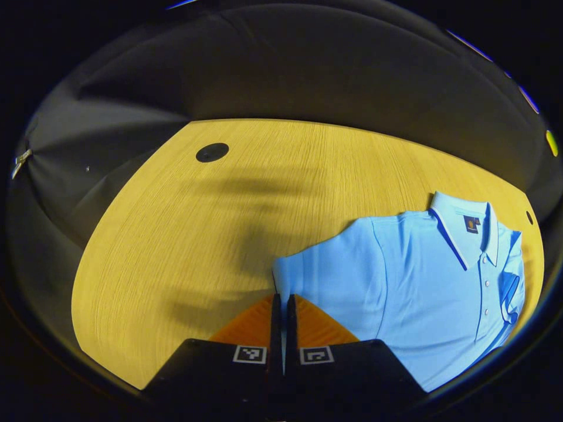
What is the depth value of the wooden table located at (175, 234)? 0.18 m.
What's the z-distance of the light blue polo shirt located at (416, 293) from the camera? 0.13 m.
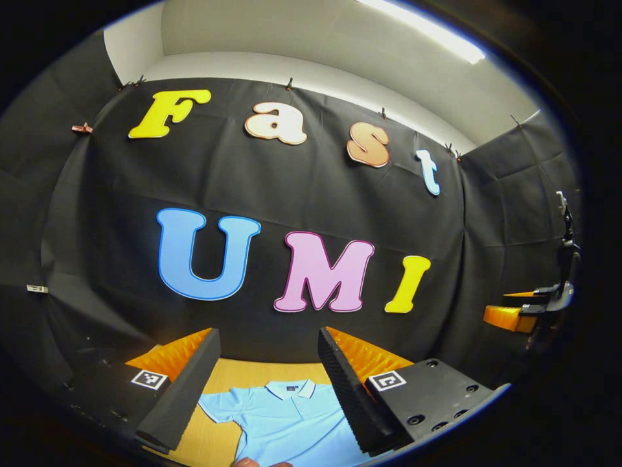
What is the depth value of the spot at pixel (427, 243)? 0.81 m.
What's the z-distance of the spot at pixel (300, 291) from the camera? 0.66 m.
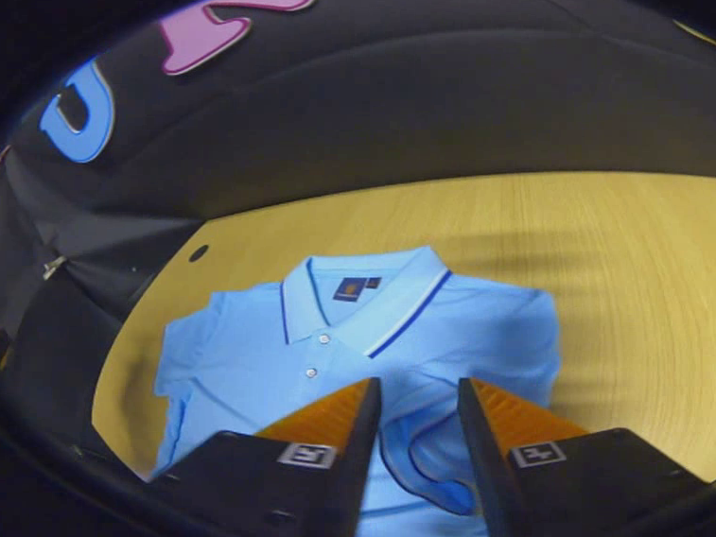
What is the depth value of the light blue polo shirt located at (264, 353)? 0.29 m.
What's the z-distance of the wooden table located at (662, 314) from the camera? 0.15 m.
